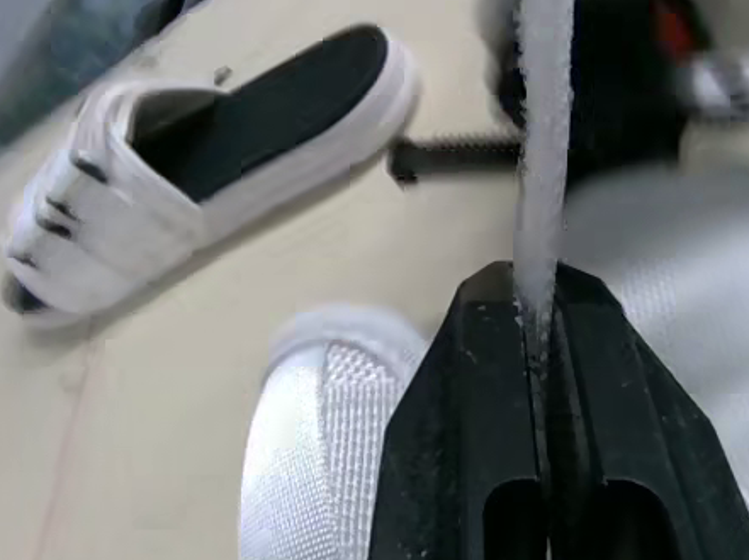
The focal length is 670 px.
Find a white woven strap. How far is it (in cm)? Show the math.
Location: (102, 223)
Edge pixels: (99, 307), (122, 82)
Size in pixels = √((122 − 99)² + (307 − 82)²) = 226 px
Real size ≈ 10.6 cm
Distance = focal length × real size / size in pixels = 670 × 10.6 / 226 = 31.4 cm
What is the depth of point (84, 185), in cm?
28.3
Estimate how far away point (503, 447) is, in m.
0.060
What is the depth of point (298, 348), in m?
0.131
